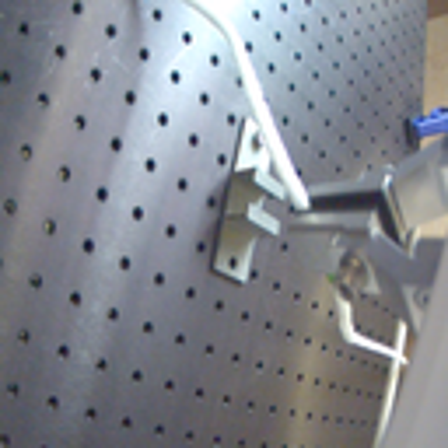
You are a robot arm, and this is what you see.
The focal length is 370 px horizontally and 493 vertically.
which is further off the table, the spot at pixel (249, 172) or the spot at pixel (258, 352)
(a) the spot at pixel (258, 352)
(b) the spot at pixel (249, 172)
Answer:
b
